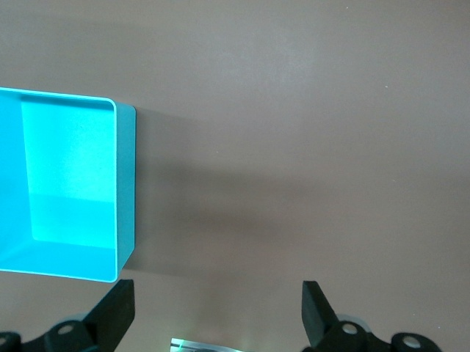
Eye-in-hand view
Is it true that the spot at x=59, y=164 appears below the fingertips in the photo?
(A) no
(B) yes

A

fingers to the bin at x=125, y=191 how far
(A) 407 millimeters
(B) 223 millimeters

A

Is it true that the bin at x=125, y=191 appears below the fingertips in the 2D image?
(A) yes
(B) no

B

